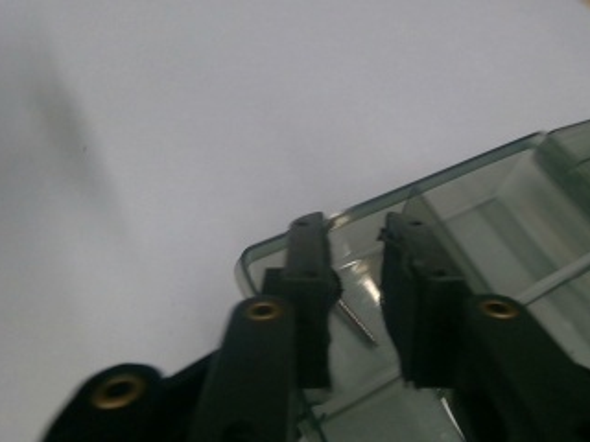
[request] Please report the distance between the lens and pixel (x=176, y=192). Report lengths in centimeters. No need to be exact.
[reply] 18 centimeters
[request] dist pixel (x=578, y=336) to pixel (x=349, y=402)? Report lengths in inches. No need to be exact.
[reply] 4 inches
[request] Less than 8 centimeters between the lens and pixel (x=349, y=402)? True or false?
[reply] false
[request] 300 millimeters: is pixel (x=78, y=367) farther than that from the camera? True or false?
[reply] false
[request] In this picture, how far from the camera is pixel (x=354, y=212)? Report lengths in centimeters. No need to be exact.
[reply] 13 centimeters
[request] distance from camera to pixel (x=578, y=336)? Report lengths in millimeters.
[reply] 151 millimeters
